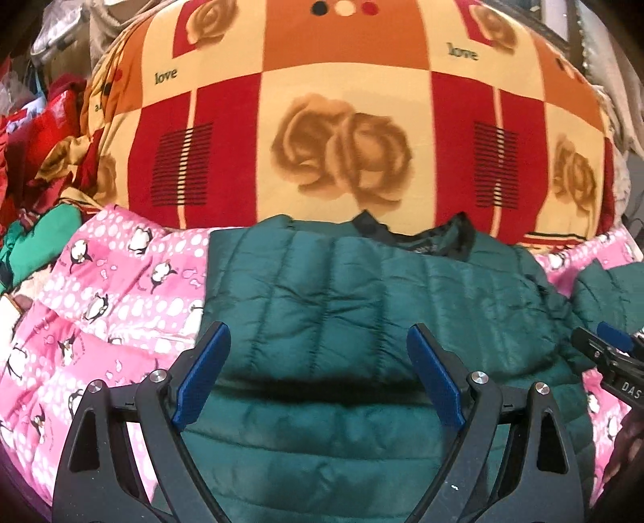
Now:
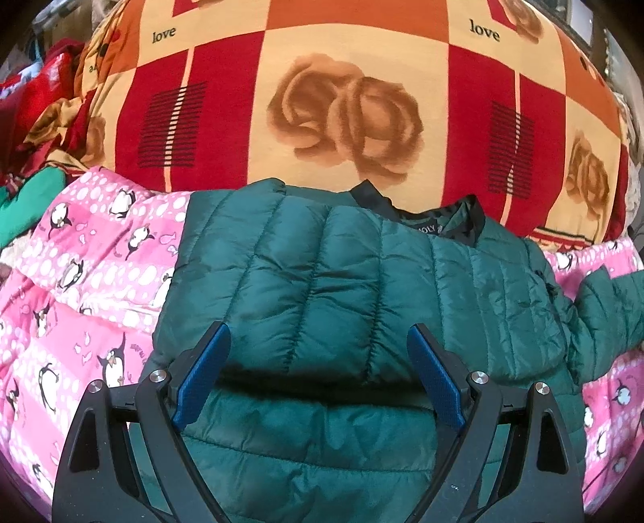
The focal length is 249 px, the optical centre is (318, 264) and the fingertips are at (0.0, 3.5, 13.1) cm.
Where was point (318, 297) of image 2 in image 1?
[331, 317]
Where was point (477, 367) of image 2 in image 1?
[474, 367]
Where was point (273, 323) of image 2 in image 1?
[296, 341]
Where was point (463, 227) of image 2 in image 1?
[456, 244]
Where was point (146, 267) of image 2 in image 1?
[173, 300]
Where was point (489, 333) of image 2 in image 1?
[482, 336]
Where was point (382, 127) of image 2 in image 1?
[376, 159]
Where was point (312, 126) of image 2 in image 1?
[312, 164]
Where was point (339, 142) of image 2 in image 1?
[338, 177]
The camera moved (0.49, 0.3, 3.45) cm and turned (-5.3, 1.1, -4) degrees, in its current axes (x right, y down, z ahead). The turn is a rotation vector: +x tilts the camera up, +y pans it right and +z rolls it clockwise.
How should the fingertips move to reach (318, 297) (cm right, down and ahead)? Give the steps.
In image 1: (331, 317)
Lens distortion: small
With the camera's turn undone = (331, 317) rotated by (5.3, -1.1, 4) degrees = (323, 294)
Disparity in x = 323 − 318 = 5 px, too small to triangulate
Depth by eye ≈ 16.3 cm
Right of the camera = (x − centre x) × depth / focal length = (318 − 318) × 16.3 / 249 = 0.0 cm
Down from the camera = (y − centre y) × depth / focal length = (297 − 264) × 16.3 / 249 = 2.2 cm
Offset = (right, down, depth) − fingertips = (0.0, 2.2, 16.3) − (0.0, 3.5, 13.1) = (0.0, -1.3, 3.2) cm
Is that point where the fingertips would close? no
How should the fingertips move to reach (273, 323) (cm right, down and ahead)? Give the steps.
In image 1: (296, 341)
Lens distortion: too large to triangulate
Depth by eye ≈ 14.6 cm
Right of the camera ≈ -2.8 cm
Down from the camera ≈ 3.6 cm
Offset = (right, down, depth) − fingertips = (-2.8, 3.6, 14.6) − (0.0, 3.5, 13.1) = (-2.8, 0.1, 1.5) cm
Is that point where the fingertips would close? maybe
